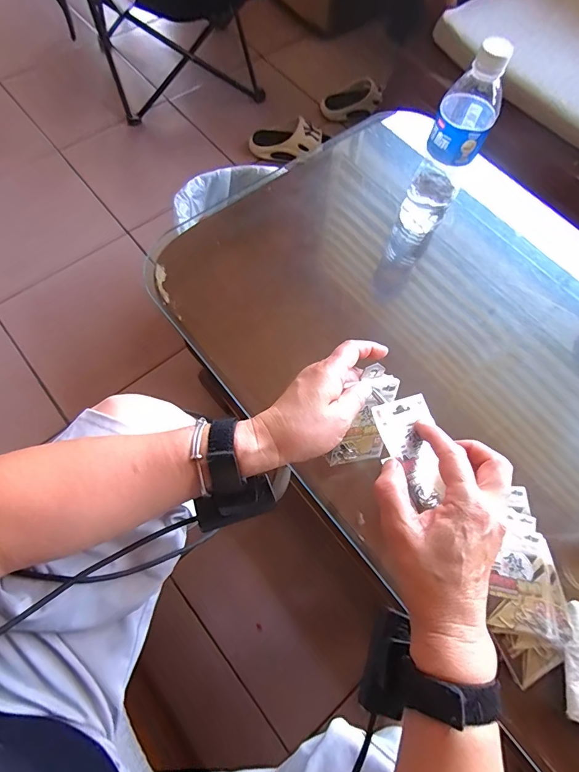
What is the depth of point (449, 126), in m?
0.468
